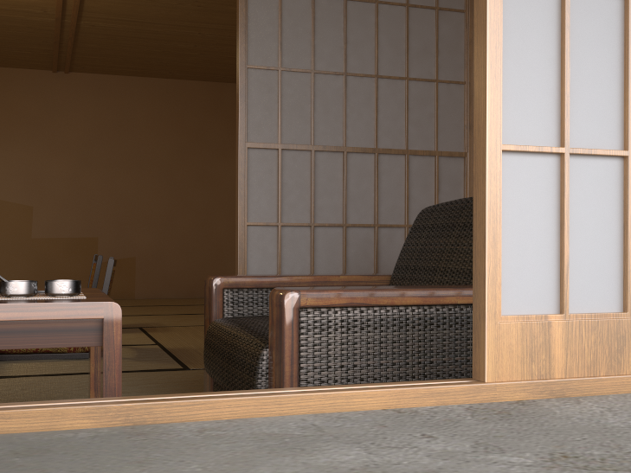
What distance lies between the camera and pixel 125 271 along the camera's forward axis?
8.49 meters

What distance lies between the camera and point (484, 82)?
4.20 feet

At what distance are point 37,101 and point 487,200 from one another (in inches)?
306

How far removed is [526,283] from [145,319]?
3695mm

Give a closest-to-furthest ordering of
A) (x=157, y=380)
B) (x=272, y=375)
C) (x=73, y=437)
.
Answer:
(x=73, y=437) < (x=272, y=375) < (x=157, y=380)

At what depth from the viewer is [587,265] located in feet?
11.2

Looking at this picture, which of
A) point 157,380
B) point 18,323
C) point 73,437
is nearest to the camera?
point 73,437

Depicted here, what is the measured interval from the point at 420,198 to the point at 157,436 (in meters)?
2.81

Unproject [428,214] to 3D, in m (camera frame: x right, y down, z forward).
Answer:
(0.37, -0.07, 2.51)

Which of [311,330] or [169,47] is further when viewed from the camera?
[169,47]

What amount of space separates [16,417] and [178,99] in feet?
26.2

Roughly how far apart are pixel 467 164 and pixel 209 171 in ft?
19.6

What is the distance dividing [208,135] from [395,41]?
4.99 meters

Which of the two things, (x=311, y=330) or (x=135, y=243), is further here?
(x=135, y=243)

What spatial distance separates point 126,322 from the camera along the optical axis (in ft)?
19.6

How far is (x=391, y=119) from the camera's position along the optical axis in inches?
158

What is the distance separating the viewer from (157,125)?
8620mm

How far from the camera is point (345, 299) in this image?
67.9 inches

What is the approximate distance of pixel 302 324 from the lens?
169 centimetres

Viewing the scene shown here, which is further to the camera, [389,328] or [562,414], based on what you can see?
[389,328]

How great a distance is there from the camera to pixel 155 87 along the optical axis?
861cm

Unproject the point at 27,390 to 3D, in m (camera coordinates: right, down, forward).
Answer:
(-1.23, 0.66, 3.22)

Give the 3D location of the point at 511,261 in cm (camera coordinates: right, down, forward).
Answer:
(84, 11, 335)
